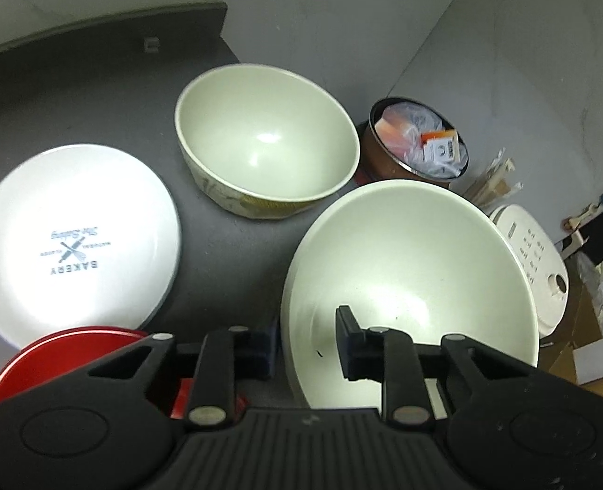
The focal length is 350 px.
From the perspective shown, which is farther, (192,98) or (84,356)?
(192,98)

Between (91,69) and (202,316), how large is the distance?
29.7cm

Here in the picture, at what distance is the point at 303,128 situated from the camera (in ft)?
0.990

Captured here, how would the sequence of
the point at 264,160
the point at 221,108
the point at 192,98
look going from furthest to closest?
1. the point at 264,160
2. the point at 221,108
3. the point at 192,98

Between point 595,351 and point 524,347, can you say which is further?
point 595,351

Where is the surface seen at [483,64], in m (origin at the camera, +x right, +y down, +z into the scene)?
(0.385, -0.378, 0.596)

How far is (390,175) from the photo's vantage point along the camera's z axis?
600 mm

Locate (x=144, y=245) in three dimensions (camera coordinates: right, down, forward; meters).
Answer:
(-0.112, 0.001, 0.232)

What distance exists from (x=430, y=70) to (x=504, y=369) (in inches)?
31.64

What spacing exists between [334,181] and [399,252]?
87 millimetres

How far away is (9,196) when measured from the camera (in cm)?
19.3

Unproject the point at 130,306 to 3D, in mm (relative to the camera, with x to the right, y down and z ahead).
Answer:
(-113, 41, 210)

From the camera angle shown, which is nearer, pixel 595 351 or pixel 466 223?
pixel 466 223

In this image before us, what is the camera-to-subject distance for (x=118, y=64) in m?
0.315

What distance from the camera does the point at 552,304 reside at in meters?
0.384

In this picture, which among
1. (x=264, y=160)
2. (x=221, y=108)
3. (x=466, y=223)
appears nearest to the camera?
(x=466, y=223)

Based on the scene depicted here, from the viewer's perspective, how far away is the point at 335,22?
0.500 metres

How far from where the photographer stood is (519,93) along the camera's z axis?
562mm

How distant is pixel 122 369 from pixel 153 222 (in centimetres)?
17.3

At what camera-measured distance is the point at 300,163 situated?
1.016 feet

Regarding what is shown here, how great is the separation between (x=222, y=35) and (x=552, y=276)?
57.5cm

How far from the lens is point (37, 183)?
21.1 centimetres

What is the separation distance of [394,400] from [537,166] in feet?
2.414
